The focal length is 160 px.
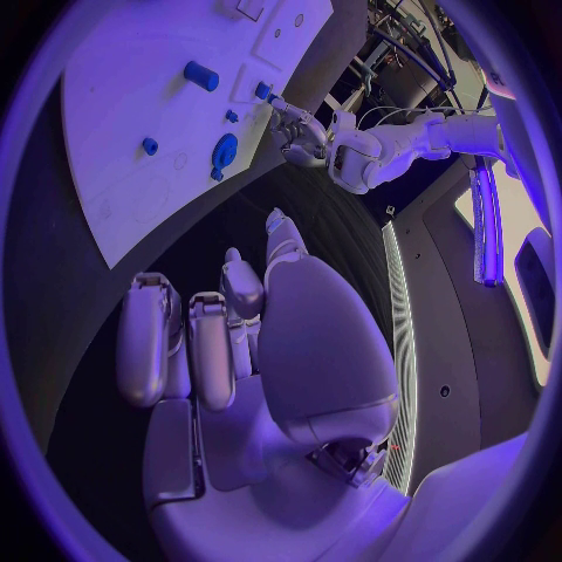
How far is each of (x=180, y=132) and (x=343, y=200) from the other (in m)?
1.99

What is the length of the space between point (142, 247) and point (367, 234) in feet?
7.28

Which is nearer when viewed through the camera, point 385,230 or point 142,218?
point 142,218

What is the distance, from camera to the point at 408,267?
66.44 inches

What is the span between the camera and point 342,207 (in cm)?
163.6

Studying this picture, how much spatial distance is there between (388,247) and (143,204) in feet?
9.46

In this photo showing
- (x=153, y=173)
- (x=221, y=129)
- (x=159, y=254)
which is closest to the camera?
(x=153, y=173)

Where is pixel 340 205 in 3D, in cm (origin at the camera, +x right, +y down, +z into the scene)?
(71.7, -68.0, 161.7)

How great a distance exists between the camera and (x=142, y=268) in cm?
24.8

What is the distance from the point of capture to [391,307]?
1.52 metres

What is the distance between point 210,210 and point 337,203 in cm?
156.9

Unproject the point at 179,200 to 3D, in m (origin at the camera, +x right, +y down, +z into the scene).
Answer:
(-0.172, -0.114, 0.236)

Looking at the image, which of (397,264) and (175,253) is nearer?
(175,253)

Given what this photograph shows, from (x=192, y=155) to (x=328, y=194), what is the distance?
1594 millimetres

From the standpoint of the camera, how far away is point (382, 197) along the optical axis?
8.082 ft

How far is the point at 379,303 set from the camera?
1.39 metres

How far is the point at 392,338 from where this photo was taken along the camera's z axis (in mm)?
1288

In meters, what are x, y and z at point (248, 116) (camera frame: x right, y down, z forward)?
(-0.054, -0.256, 0.241)

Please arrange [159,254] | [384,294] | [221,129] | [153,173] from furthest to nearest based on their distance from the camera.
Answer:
[384,294]
[159,254]
[221,129]
[153,173]

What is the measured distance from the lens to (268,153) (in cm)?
48.2

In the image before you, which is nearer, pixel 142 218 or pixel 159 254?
pixel 142 218

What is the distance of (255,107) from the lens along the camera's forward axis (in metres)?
0.23

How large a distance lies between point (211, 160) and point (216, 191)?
0.13m
